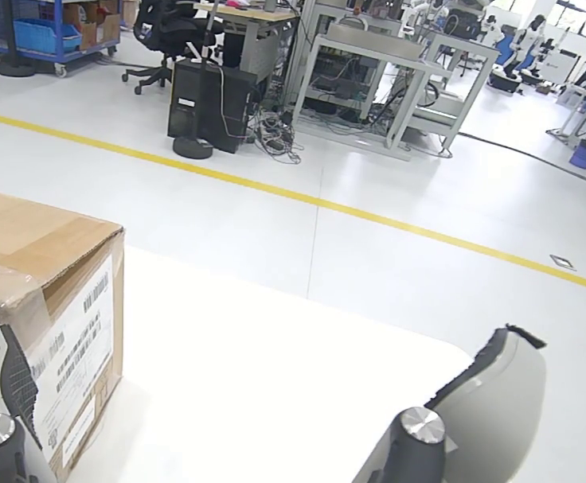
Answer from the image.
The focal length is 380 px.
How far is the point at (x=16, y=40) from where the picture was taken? The point at (x=16, y=40) has a depth from the camera of 2.59 metres.
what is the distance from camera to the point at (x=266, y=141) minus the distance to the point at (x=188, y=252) The depth of the point at (x=266, y=141) exceeds that of the point at (x=188, y=252) by 1.09 metres.
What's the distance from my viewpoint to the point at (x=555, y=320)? The point at (x=555, y=320) has a depth from the camera of 1.84 metres.
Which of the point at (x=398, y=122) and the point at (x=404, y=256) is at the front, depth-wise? The point at (x=398, y=122) and the point at (x=404, y=256) differ in depth, and the closer of them is the point at (x=404, y=256).
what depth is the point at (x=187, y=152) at The z-distance from the camera to the point at (x=187, y=152) is 2.16 metres.
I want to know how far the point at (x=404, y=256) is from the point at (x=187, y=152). A straight line from the point at (x=404, y=256) to the point at (x=187, y=152) would be 1.26 metres long.
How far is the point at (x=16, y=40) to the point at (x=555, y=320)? The point at (x=16, y=40) and the point at (x=555, y=320) are 3.72 metres apart.
